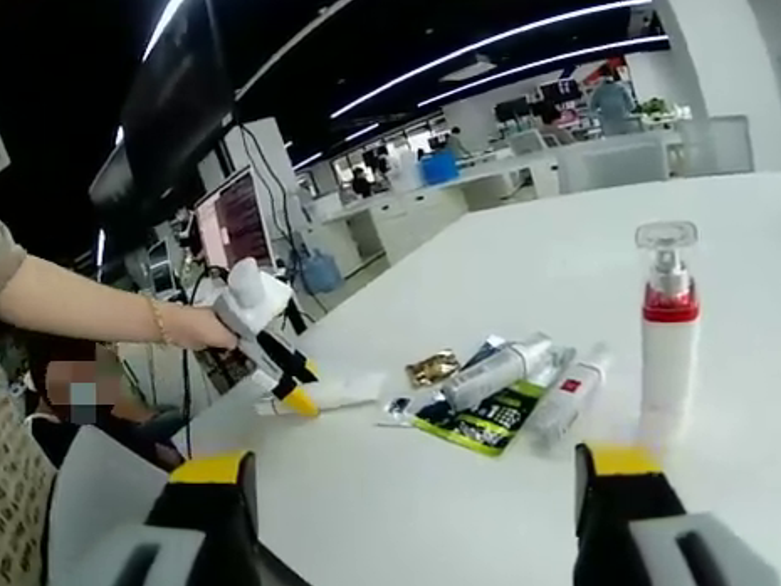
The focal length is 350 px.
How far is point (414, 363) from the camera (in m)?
0.459
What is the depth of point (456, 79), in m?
4.767
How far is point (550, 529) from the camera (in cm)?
18.7
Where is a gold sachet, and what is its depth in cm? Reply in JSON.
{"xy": [430, 370], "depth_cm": 43.1}
